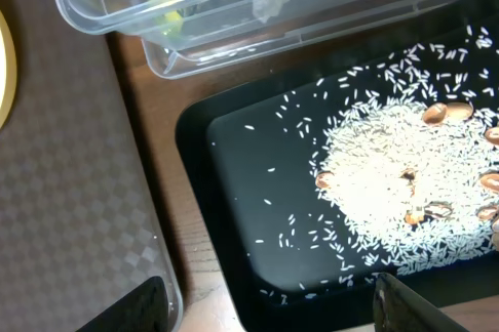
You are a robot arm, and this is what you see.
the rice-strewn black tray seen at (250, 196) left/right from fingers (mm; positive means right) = -12
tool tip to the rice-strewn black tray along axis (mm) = 172
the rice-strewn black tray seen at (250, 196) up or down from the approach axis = down
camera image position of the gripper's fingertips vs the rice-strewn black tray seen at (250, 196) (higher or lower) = lower
